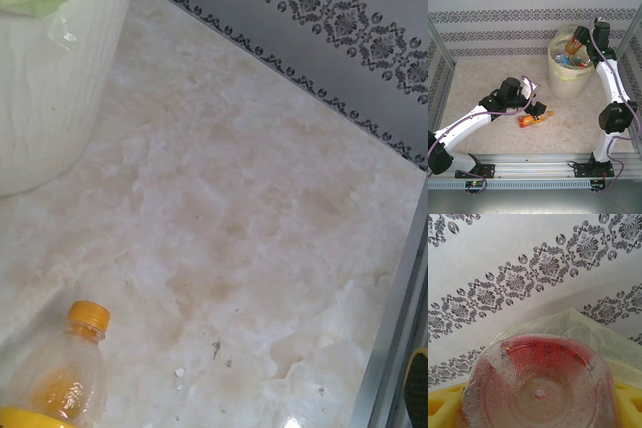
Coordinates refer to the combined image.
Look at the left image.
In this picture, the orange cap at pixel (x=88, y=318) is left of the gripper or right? left
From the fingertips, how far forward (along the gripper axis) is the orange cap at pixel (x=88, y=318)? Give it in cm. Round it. 17
